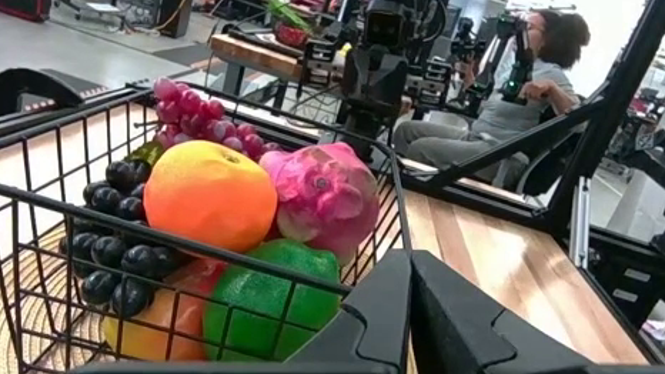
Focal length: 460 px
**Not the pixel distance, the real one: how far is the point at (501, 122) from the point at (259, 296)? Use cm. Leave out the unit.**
195

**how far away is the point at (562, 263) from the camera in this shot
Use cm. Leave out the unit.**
65

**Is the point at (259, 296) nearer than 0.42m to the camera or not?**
yep

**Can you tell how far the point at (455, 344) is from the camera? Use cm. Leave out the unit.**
7

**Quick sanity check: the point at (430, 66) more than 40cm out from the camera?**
yep

